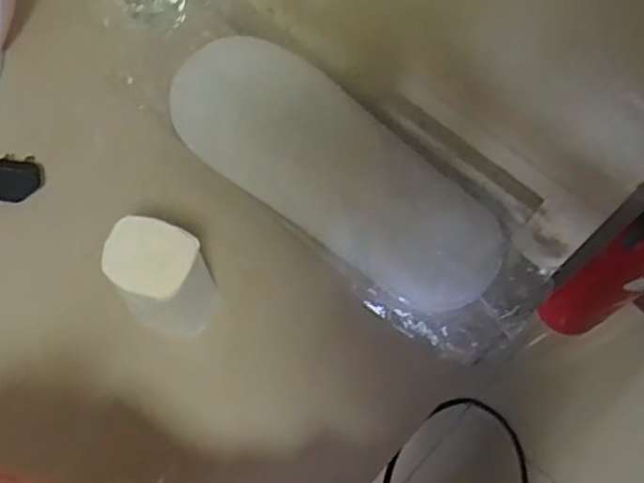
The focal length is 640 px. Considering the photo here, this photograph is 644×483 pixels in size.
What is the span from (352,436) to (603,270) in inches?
31.71

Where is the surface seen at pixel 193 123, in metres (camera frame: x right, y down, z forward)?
(-0.098, -0.090, 0.488)

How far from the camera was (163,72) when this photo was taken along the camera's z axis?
1.709 ft

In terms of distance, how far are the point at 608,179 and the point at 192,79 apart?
304 mm

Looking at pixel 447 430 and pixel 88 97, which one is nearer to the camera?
pixel 88 97

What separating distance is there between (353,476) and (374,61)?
0.290 metres

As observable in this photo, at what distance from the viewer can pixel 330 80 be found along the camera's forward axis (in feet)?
1.586

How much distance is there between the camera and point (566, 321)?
123.4 cm

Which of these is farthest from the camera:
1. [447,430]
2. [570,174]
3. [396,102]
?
[447,430]

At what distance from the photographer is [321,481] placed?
410mm

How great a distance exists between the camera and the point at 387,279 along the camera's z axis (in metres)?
0.434

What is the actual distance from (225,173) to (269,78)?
79 millimetres

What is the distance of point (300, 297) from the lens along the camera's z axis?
44.8cm

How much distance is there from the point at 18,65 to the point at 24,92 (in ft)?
0.090

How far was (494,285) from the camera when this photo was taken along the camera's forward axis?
17.16 inches

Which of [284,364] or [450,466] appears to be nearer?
[284,364]

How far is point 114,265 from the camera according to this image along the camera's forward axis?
36.2 centimetres

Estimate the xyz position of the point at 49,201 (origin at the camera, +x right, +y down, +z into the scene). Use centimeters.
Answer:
(-21.1, -3.1, 48.8)

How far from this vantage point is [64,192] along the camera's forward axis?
0.491 m

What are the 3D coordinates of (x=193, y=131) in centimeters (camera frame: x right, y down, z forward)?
(-9.8, -8.4, 48.7)

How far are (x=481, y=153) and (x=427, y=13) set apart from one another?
10.2 centimetres

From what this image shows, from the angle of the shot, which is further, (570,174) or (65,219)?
(65,219)

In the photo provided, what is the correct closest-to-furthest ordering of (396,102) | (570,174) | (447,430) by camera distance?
1. (570,174)
2. (396,102)
3. (447,430)
